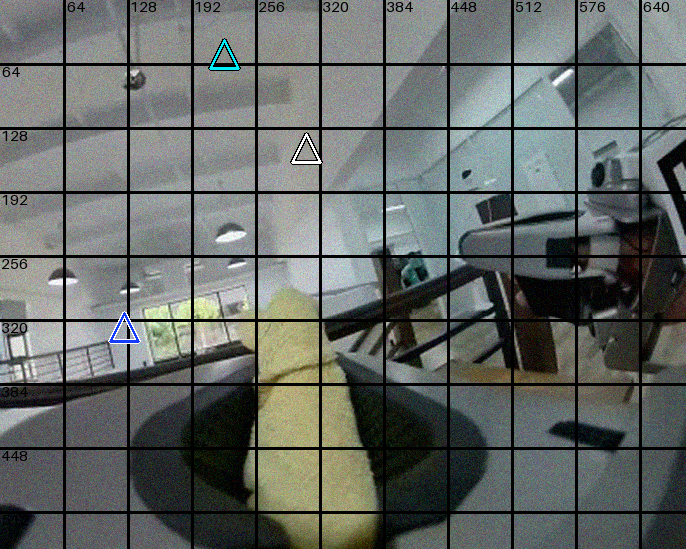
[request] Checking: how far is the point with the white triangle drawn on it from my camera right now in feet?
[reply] 10.5
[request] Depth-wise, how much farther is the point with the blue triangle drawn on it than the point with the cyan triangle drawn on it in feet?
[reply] 8.5
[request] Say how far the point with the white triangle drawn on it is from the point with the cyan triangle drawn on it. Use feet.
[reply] 5.1
